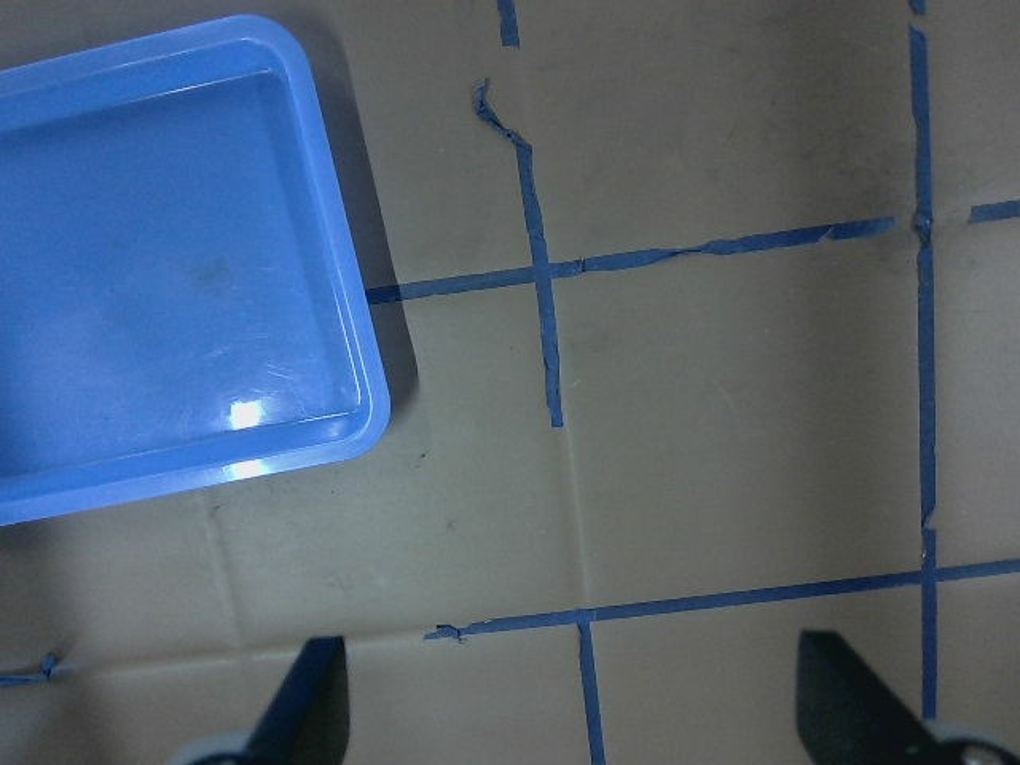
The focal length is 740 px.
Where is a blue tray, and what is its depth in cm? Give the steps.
Pixel: (188, 338)
Opposite edges: (114, 44), (199, 484)
Span in pixels = √((199 − 114)² + (484 − 44)²) = 448 px
Actual span ≈ 26.2 cm
Depth = focal length × actual span ÷ span in pixels = 740 × 26.2 ÷ 448 = 43.3 cm
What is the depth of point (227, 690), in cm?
53.6
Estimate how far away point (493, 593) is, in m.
0.52
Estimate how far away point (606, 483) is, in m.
0.50
